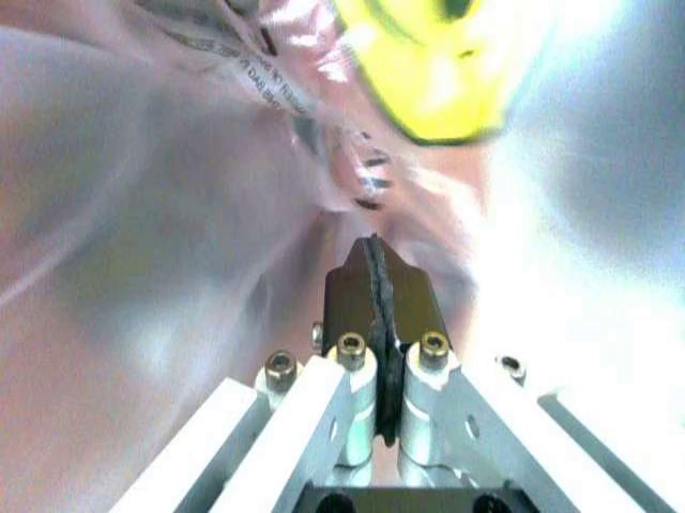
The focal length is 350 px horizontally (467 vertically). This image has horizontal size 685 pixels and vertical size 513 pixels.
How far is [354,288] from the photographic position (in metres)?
0.113
